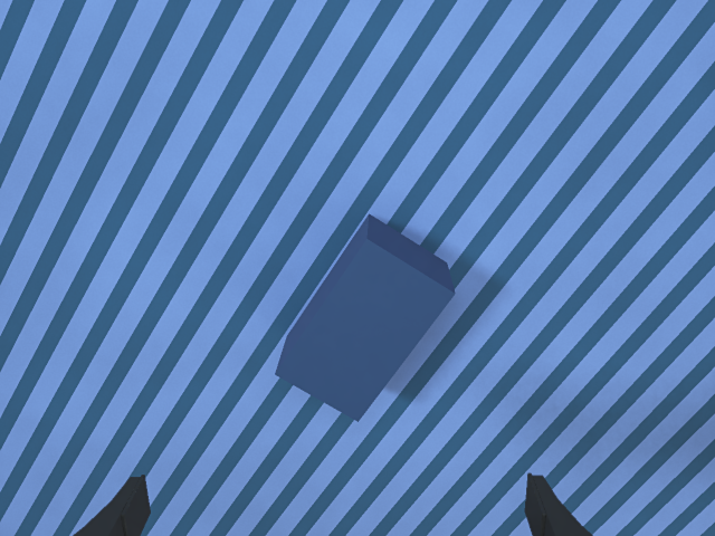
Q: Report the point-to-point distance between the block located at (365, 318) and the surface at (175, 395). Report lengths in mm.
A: 116 millimeters.
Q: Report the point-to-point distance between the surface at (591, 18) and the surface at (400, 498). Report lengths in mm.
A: 240 millimeters.
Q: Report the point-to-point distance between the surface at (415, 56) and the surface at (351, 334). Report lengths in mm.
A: 114 millimeters.
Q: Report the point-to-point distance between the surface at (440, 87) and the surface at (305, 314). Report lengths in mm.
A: 112 millimeters.
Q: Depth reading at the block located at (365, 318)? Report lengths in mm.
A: 261 millimeters.
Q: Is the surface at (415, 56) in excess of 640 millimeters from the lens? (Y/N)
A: N.
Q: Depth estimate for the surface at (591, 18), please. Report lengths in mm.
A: 252 millimeters.
